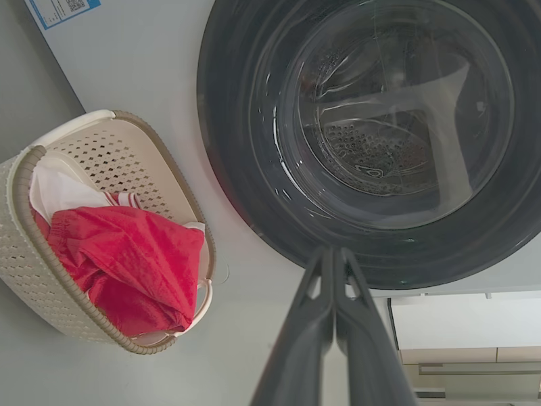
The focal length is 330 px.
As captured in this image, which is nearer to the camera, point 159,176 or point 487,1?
point 487,1

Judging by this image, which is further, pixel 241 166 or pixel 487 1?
pixel 241 166

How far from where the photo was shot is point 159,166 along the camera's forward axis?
0.464 m

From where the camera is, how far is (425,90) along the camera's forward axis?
39.1cm

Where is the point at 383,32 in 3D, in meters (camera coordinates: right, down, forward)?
(0.130, -0.196, 0.372)

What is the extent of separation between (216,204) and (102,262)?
0.528 feet

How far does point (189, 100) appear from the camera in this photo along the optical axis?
0.431 m

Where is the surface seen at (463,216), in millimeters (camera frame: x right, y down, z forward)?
(250, 17, 394)

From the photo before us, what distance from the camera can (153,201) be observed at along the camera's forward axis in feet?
1.610

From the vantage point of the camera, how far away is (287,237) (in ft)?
1.502

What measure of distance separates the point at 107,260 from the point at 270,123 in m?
0.248

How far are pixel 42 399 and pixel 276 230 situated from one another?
346mm

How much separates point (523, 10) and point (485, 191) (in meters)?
0.196

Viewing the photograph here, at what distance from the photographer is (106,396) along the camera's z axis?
0.501m

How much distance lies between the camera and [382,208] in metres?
0.467

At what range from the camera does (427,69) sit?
37.8 cm

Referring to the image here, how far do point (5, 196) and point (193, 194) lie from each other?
0.740ft

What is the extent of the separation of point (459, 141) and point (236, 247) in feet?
1.161

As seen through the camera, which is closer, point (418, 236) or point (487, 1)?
point (487, 1)

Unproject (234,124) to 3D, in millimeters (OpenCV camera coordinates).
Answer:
(-40, -94, 416)

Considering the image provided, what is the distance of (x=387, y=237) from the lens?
17.48 inches
